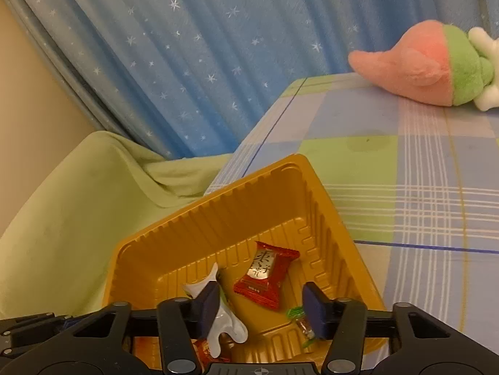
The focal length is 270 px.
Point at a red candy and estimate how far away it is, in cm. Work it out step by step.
Position in the image: (258, 285)
Opposite edges: (254, 301), (276, 246)
Apparent span = sqrt((276 - 254)**2 + (301 - 246)**2) = 59 px
Real span ~ 5.8 cm
Depth = focal length * real span / apparent span = 270 * 5.8 / 59 = 26.5 cm
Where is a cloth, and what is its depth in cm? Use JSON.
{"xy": [110, 188], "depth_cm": 101.5}
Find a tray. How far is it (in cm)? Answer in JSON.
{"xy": [283, 206], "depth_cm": 30.9}
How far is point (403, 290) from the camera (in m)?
0.211
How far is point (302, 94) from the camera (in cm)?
53.0
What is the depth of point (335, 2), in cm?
43.4
